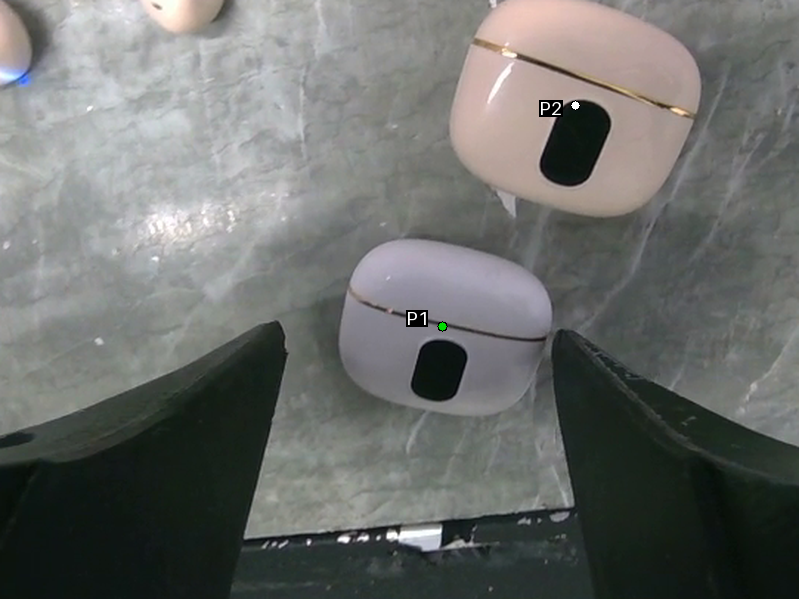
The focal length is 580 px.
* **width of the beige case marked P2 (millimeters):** 51
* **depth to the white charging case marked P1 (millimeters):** 142
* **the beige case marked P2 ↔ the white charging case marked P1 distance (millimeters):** 60
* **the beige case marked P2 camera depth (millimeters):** 122
